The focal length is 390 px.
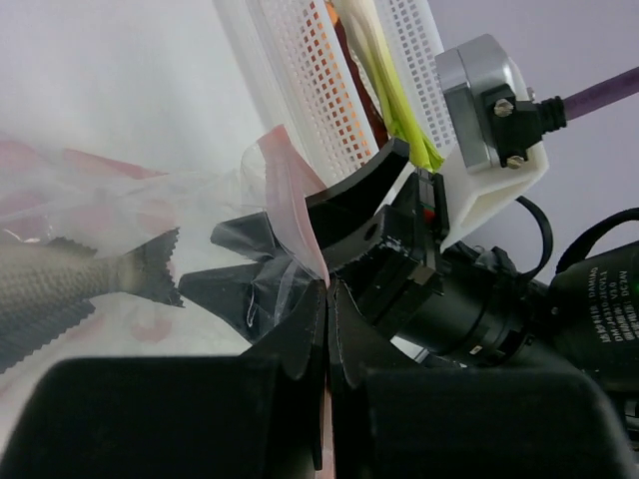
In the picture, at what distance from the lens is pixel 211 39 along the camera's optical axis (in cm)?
40.3

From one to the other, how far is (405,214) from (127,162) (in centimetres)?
25.9

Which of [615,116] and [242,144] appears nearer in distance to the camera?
[242,144]

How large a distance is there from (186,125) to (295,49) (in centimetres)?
16.3

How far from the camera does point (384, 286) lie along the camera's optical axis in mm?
152

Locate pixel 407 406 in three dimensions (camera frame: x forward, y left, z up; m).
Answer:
(0.031, -0.007, -0.013)

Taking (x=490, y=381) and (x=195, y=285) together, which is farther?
(x=195, y=285)

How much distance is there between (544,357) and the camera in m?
0.175

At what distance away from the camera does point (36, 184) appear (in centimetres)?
27.2

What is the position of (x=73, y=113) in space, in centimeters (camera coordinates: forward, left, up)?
(29.9, 19.5, 9.8)

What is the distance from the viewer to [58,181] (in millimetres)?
282

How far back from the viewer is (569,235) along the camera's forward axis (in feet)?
2.199

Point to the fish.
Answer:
[60, 274]

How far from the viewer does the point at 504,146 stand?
0.136 metres

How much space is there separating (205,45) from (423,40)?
33.4 centimetres

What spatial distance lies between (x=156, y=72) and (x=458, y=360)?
0.346 meters

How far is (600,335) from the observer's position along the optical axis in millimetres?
149

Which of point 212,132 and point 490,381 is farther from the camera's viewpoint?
point 212,132
